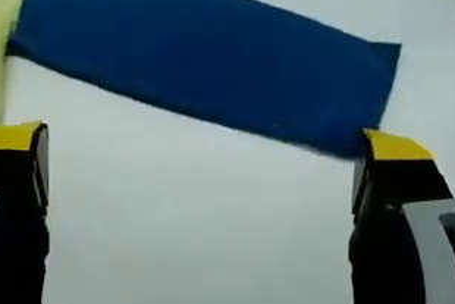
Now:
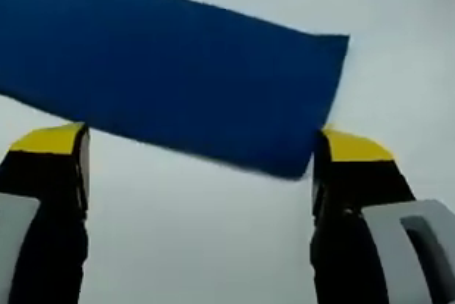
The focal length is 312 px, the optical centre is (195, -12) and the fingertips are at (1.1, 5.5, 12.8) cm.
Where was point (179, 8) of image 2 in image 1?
[243, 6]
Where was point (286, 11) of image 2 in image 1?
[335, 14]
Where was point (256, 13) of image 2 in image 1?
[314, 17]
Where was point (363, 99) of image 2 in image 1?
[406, 105]
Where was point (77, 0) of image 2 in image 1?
out of view
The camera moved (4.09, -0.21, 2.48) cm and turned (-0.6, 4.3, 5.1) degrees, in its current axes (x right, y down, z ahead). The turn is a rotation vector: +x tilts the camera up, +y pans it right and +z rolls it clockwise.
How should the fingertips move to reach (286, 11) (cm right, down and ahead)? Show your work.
In image 1: (335, 14)
Lens distortion: too large to triangulate
Depth: about 20.0 cm
Right of the camera: about 6.0 cm
Down from the camera: about 1.5 cm
Offset = (right, down, depth) - fingertips = (6.0, 1.5, 20.0) - (1.1, 5.5, 12.8) = (4.9, -4.0, 7.2) cm
Is that point where the fingertips would close? no
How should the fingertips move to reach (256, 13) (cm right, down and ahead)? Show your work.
In image 1: (314, 17)
Lens distortion: too large to triangulate
Depth: about 20.3 cm
Right of the camera = (x - centre x) * depth / focal length = (256 - 195) * 20.3 / 312 = 4.0 cm
Down from the camera = (y - centre y) * depth / focal length = (13 - (-12)) * 20.3 / 312 = 1.6 cm
Offset = (right, down, depth) - fingertips = (4.0, 1.6, 20.3) - (1.1, 5.5, 12.8) = (2.9, -3.9, 7.5) cm
Is that point where the fingertips would close? no
